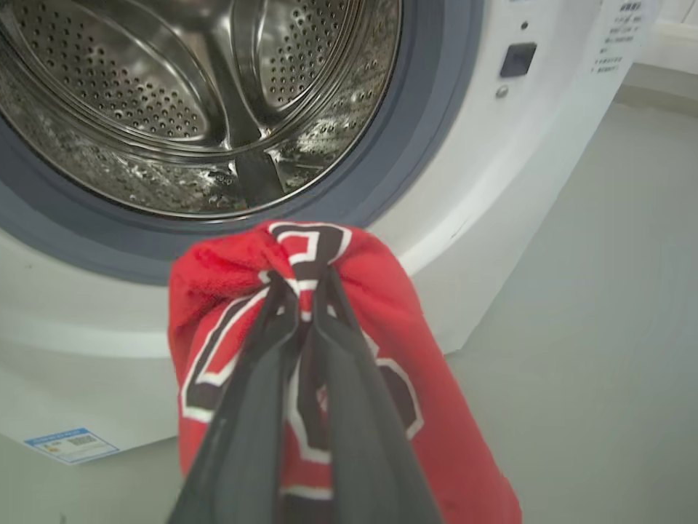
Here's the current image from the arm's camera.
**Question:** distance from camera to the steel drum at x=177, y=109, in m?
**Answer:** 0.593 metres.

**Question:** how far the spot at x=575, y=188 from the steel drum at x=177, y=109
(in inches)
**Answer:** 38.4 inches.

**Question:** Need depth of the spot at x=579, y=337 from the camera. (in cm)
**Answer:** 68.0 centimetres.

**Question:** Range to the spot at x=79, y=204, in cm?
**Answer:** 27.3 centimetres.

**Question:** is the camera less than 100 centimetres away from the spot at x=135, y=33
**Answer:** Yes.

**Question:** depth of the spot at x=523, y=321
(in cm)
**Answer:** 70.0 centimetres.

